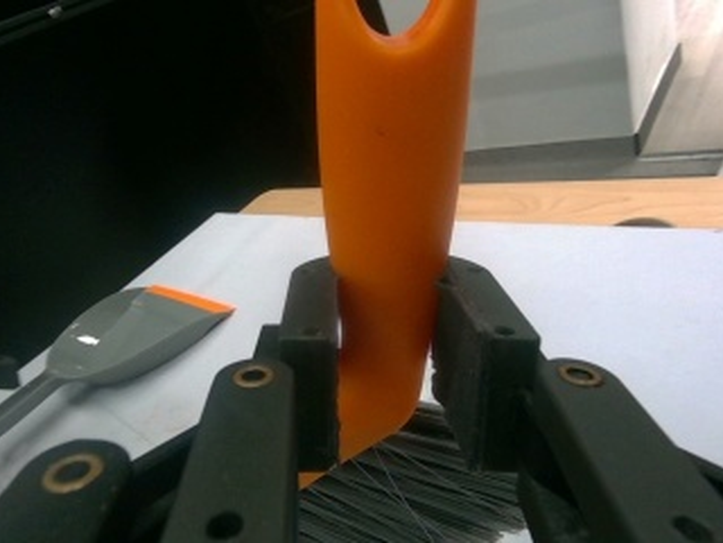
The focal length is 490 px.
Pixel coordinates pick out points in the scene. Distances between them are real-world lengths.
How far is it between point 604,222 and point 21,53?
3.195 feet

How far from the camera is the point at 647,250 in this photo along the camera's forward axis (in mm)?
336

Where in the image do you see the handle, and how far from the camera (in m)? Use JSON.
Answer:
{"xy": [389, 170], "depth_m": 0.082}

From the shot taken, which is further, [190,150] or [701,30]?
[701,30]

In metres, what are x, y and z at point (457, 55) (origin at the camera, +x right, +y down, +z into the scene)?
(0.015, -0.033, 0.077)

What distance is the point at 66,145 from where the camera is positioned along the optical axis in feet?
2.94

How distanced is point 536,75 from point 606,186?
1.42 m

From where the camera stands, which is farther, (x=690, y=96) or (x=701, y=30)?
(x=701, y=30)

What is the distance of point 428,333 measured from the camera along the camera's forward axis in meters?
0.10

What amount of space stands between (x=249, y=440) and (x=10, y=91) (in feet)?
3.39

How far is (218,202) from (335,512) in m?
0.99

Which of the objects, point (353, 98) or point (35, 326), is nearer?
point (353, 98)

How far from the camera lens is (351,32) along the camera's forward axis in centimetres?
7.4

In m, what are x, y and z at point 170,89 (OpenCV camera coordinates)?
(-0.416, -0.396, 1.049)

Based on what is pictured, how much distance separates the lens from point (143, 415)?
15.76 inches

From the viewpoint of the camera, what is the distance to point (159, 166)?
103.7cm

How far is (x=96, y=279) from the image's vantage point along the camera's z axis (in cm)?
94.6

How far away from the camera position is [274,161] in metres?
1.28
